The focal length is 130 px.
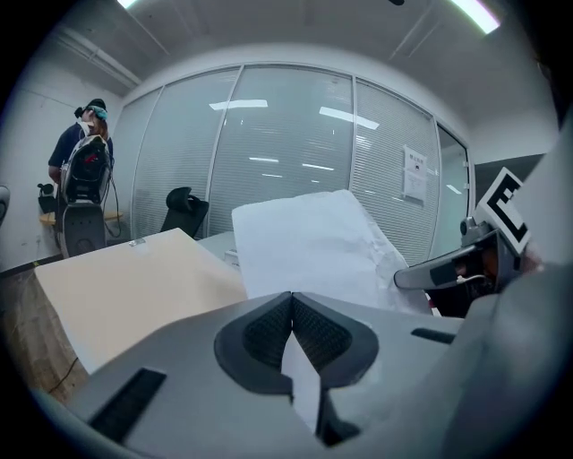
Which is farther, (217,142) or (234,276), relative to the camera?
(217,142)

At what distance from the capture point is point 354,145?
90.9 centimetres

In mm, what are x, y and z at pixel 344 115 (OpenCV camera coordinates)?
(460, -925, 873)

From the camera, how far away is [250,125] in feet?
2.928

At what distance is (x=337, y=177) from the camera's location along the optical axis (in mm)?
941

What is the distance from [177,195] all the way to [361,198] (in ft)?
4.425

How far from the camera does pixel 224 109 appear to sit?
2.840 ft

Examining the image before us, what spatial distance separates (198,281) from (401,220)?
1394 millimetres

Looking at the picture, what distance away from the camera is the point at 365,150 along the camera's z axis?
2.999 ft

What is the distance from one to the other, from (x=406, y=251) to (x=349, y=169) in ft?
2.999

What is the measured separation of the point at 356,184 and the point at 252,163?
80.7 cm

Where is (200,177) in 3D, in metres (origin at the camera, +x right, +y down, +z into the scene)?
(-0.699, -0.407, 0.938)

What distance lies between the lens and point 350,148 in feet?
2.987

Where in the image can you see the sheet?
[309, 246]

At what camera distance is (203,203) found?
0.816 metres

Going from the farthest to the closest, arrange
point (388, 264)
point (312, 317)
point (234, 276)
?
point (234, 276) > point (388, 264) > point (312, 317)

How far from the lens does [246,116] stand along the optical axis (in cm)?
88.2

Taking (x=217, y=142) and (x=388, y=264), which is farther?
(x=217, y=142)
